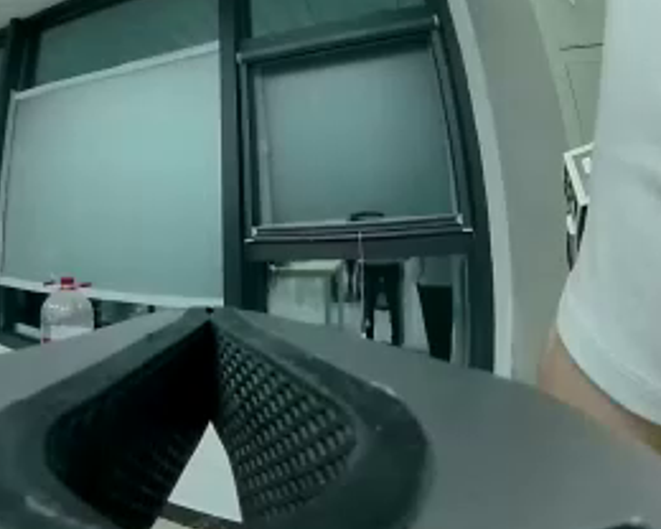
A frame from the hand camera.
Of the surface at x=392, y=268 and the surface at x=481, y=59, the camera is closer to the surface at x=481, y=59.
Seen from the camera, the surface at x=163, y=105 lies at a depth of 5.2 ft.
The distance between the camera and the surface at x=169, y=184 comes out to 5.3 ft.
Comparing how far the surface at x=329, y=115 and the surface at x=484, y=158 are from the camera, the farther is the surface at x=329, y=115.
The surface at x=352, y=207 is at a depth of 5.0 ft.
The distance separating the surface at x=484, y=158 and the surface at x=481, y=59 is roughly 1.2 ft.
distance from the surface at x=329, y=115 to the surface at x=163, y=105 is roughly 2.6 ft
